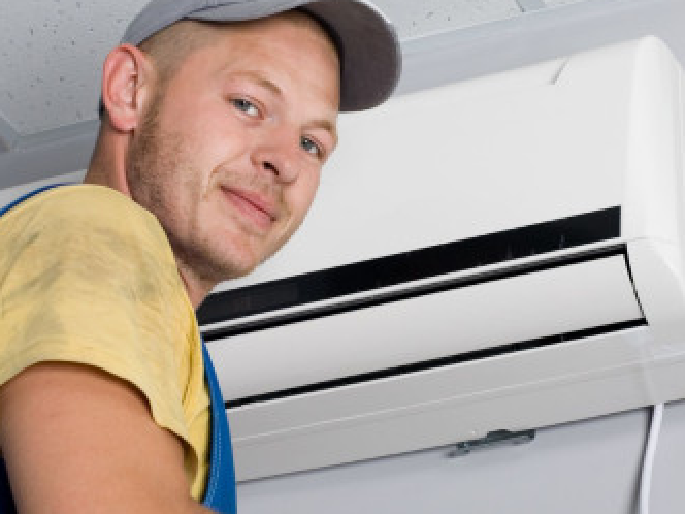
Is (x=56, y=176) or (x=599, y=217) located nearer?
(x=599, y=217)

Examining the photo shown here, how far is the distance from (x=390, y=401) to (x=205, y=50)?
0.41m

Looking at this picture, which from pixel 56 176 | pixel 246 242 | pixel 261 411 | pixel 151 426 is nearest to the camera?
pixel 151 426

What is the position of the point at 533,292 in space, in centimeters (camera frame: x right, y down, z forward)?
(18, 3, 152)

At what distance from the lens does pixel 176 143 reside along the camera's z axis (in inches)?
54.2

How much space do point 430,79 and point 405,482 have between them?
1.64 ft

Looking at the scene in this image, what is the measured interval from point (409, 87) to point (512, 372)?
489 millimetres

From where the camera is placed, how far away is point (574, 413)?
164 cm

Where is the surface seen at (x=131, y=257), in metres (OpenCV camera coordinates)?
(-0.14, 0.00, 1.05)

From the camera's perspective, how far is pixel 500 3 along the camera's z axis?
6.20 feet

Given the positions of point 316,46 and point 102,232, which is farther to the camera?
point 316,46

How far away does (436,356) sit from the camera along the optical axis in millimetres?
1575

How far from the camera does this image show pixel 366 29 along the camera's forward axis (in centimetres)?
153

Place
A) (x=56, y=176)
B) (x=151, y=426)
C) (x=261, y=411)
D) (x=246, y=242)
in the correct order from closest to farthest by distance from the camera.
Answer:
(x=151, y=426)
(x=246, y=242)
(x=261, y=411)
(x=56, y=176)

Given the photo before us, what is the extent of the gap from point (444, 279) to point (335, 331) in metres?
0.12

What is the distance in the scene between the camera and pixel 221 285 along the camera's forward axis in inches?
64.6

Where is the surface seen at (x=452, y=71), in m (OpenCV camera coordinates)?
(0.13, -0.22, 1.93)

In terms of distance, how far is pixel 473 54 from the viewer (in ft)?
6.34

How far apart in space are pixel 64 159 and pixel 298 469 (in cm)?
58

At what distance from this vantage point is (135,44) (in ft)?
4.89

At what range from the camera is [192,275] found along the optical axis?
4.58ft

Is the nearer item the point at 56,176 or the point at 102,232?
the point at 102,232

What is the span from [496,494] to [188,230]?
0.51 metres
